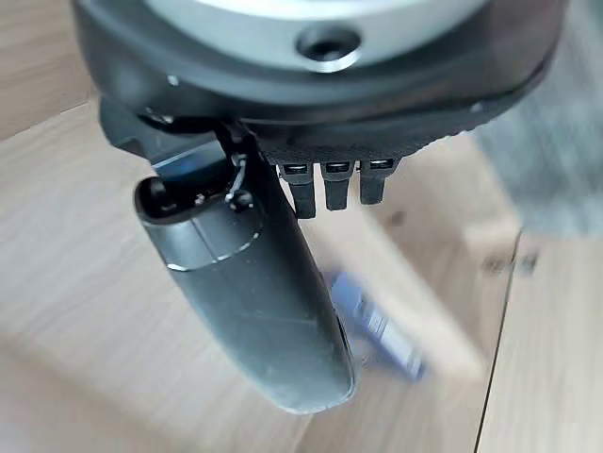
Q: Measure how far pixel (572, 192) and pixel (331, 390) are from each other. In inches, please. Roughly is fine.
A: approx 29 inches
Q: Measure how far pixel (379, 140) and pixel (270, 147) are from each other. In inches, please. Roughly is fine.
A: approx 1 inch
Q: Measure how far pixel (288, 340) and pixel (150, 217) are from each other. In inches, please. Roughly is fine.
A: approx 2 inches
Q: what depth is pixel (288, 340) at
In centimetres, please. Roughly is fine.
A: Approximately 8 centimetres.
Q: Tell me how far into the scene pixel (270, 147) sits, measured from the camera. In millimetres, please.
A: It's about 69 millimetres away.
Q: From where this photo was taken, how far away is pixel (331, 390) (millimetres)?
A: The depth is 92 millimetres.
